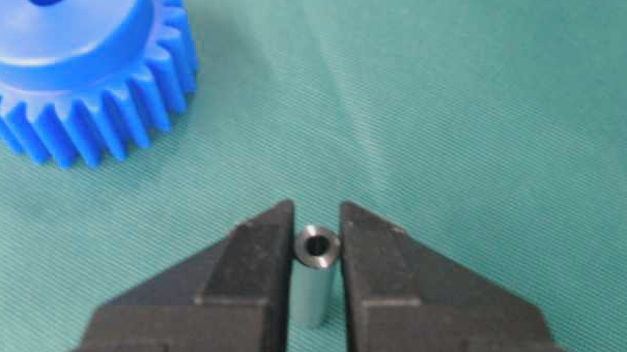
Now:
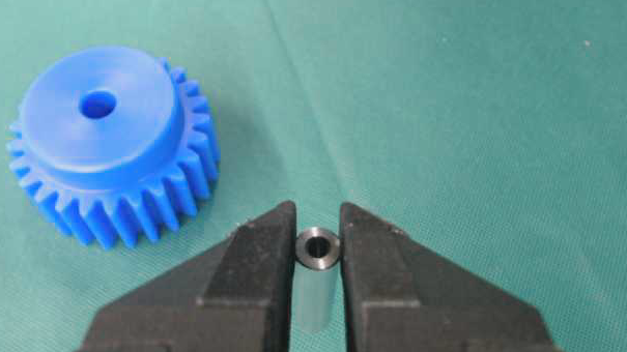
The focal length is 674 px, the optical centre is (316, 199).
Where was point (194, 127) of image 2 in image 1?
[165, 22]
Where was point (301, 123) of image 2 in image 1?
[292, 29]
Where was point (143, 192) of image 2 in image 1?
[103, 95]
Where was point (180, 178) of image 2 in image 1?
[149, 80]
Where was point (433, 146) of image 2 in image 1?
[446, 54]
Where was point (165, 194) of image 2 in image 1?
[130, 98]
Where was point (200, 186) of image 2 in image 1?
[174, 96]
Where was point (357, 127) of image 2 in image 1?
[357, 33]
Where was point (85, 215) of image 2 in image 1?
[34, 123]
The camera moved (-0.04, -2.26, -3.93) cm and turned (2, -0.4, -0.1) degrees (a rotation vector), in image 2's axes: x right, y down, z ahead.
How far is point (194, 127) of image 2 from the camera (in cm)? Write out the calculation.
Same point in image 1: (165, 22)
Lens distortion: small
Without the rotation = (165, 22) rotated by (-2, 0.4, 0.1) degrees = (171, 47)
Disparity in y = 47 - 127 = -80 px
Pixels from centre = 47 - 199 = -152 px
Depth = (focal length * move down - pixels from centre * move ahead) / disparity = (674 * (-2.26) - (-152) * (-3.93)) / (-80) = (-1523.24 - 597.36) / (-80) = -2120.6 / (-80) = 26.5 cm
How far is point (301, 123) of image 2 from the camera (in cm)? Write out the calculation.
Same point in image 1: (292, 29)
Lens distortion: small
Without the rotation = (292, 29) rotated by (-2, 0.4, 0.1) degrees = (297, 54)
Disparity in y = 54 - 123 = -69 px
Pixels from centre = 54 - 199 = -145 px
Depth = (focal length * move down - pixels from centre * move ahead) / disparity = (674 * (-2.26) - (-145) * (-3.93)) / (-69) = (-1523.24 - 569.85) / (-69) = -2093.09 / (-69) = 30.3 cm
